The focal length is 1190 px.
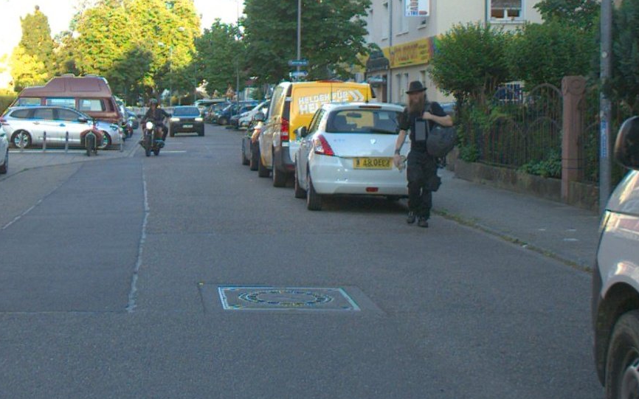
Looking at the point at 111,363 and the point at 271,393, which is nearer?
the point at 271,393

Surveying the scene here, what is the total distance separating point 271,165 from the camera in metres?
24.3

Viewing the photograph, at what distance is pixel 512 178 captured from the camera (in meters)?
20.1

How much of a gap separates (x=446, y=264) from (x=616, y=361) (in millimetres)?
5748

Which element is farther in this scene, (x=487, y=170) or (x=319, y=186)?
(x=487, y=170)

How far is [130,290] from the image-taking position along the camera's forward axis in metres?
9.21

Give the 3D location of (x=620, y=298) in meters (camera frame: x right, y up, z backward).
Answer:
(1.25, -0.39, -5.17)

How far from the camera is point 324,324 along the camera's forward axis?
8195mm

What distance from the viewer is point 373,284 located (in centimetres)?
982

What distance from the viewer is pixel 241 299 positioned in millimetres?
8919

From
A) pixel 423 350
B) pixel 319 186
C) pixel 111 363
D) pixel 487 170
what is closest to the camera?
pixel 111 363

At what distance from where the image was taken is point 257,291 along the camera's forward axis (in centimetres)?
928

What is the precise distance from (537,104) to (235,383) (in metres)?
15.6

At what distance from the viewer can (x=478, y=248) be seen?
12.4 meters

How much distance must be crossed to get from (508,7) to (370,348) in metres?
44.2

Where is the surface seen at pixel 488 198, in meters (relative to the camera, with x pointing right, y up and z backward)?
(2.53, 0.03, -18.36)

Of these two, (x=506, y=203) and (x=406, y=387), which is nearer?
(x=406, y=387)

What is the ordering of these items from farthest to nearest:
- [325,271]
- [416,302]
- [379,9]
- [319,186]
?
1. [379,9]
2. [319,186]
3. [325,271]
4. [416,302]

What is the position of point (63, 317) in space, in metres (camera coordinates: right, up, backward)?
(-1.71, -0.75, -7.90)

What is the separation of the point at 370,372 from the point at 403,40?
166ft

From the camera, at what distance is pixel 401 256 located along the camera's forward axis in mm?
11608

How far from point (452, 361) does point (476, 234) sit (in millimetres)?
6691

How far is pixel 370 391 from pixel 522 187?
535 inches
